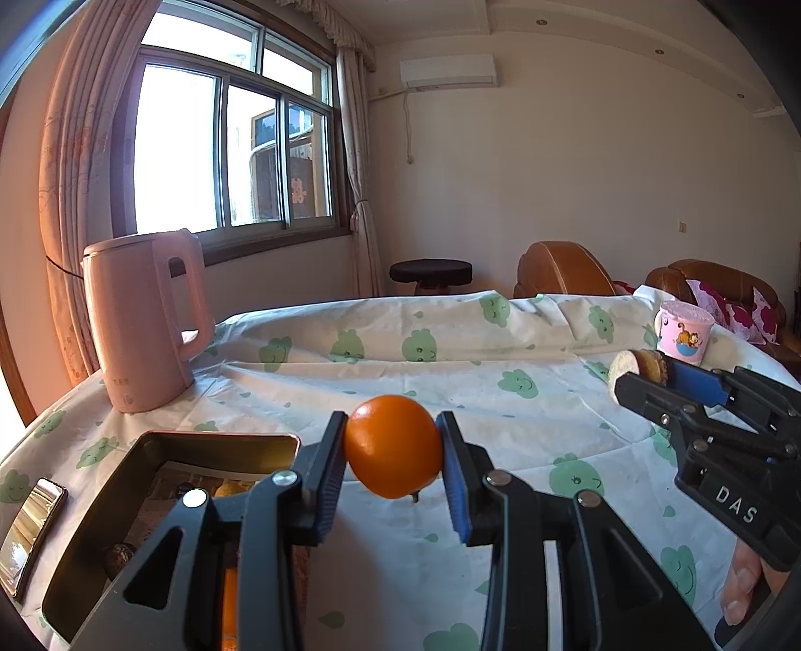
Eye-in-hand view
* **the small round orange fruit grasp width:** 3.2 centimetres
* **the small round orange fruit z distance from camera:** 9.5 centimetres
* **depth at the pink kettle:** 28.0 centimetres
